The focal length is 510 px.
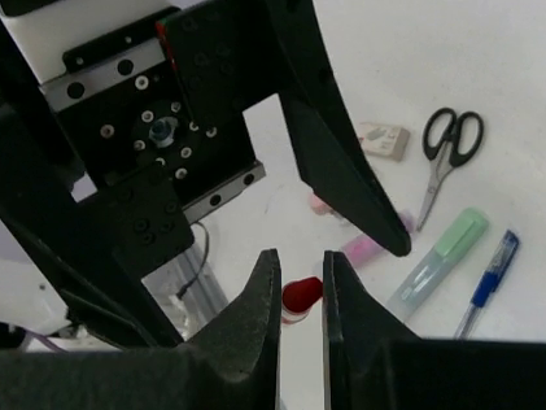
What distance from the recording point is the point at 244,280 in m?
0.620

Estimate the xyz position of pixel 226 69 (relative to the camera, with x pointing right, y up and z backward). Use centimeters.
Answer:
(-1.9, 5.6, -21.0)

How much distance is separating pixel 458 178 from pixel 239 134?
26.6cm

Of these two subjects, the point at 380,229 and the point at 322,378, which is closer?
the point at 380,229

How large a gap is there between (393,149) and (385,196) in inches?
11.24

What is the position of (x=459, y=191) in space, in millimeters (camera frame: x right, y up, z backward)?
(163, 12, -435)

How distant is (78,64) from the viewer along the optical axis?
0.190 m

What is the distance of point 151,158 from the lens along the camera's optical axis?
22.3cm

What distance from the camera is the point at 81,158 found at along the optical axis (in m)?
0.209

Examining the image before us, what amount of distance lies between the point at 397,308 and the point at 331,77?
0.963ft

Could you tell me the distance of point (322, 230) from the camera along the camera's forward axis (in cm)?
54.5

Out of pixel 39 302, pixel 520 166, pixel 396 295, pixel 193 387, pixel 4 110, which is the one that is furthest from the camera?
pixel 39 302

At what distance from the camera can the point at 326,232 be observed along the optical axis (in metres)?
0.539

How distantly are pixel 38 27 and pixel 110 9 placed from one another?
2.6cm

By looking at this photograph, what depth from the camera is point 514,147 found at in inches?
16.01

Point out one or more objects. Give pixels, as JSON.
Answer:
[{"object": "red cap", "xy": [302, 293]}]

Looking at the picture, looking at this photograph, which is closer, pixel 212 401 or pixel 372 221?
pixel 212 401

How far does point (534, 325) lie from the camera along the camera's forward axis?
1.197ft
